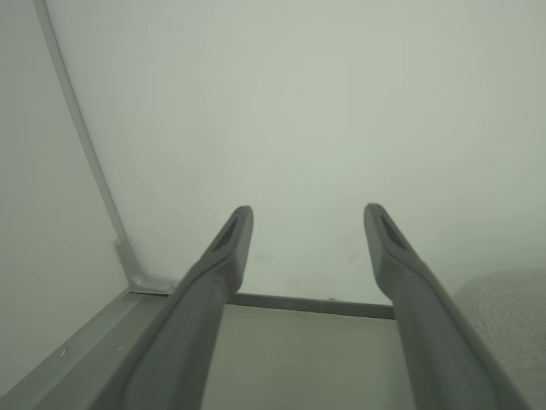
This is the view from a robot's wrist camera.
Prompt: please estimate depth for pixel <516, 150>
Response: 52.4 centimeters

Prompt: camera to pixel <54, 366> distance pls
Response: 77.4 centimeters

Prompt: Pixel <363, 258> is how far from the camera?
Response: 74.1 centimeters

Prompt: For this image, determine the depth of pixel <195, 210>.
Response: 85.9 centimeters

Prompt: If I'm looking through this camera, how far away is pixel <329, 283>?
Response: 80.9 centimeters

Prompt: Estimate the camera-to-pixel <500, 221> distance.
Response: 59.0 centimeters

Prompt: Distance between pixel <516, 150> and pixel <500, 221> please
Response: 16.4 centimeters

